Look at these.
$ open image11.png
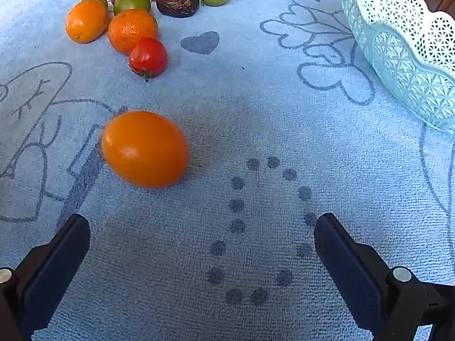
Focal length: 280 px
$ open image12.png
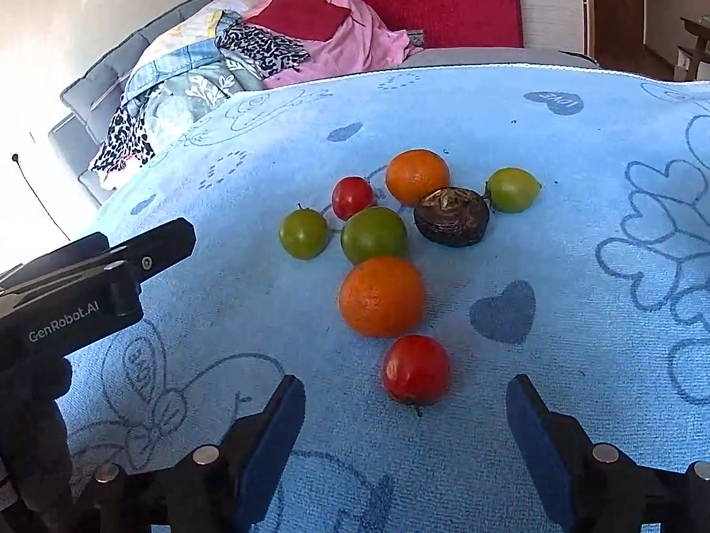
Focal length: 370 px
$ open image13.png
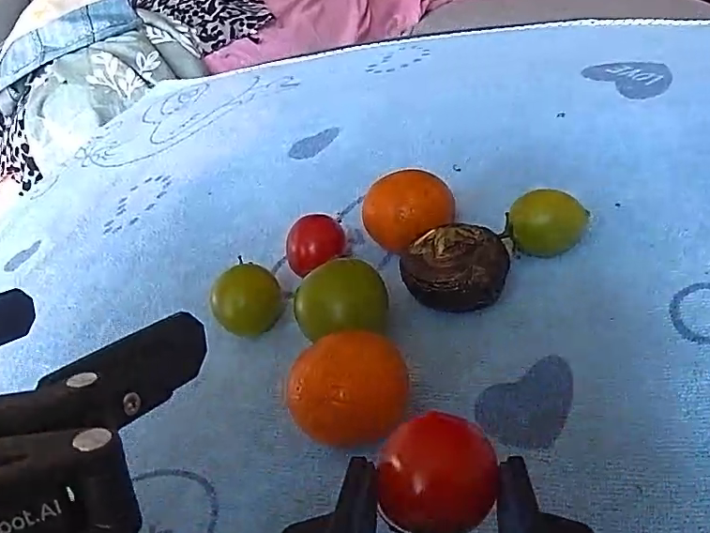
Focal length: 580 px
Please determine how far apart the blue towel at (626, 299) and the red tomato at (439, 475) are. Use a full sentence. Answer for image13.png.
The estimated distance from the red tomato at (439, 475) to the blue towel at (626, 299) is 12.4 centimeters.

